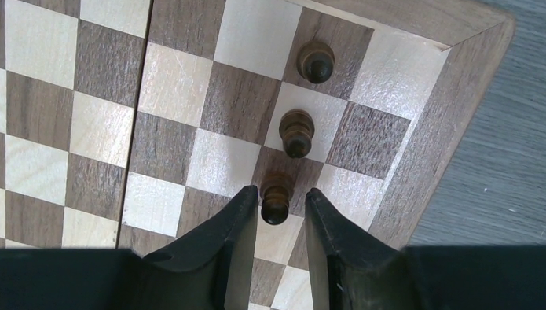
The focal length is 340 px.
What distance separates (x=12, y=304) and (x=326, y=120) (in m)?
0.13

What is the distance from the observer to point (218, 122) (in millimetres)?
153

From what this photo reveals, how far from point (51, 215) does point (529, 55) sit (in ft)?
0.82

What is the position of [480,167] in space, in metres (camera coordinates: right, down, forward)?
(0.113, 0.007, 0.179)

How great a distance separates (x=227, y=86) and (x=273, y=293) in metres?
0.12

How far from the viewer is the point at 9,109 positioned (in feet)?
0.52

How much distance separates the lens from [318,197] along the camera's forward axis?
4.92 inches

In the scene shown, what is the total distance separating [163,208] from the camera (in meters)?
0.17

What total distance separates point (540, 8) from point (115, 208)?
0.22 metres

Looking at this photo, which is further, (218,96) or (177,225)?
(177,225)

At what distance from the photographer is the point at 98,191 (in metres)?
0.17

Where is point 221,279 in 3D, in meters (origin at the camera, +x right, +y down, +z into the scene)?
(-0.010, 0.025, 0.069)

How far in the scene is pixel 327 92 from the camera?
14.5 cm

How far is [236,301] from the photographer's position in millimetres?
90

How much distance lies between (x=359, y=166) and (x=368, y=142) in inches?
0.49

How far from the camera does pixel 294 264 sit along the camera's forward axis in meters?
0.18

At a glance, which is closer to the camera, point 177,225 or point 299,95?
point 299,95

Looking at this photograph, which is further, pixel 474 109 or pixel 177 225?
pixel 177 225

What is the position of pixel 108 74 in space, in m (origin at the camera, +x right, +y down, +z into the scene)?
(-0.071, -0.035, 0.148)

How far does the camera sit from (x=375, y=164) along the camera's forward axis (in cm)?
15.6
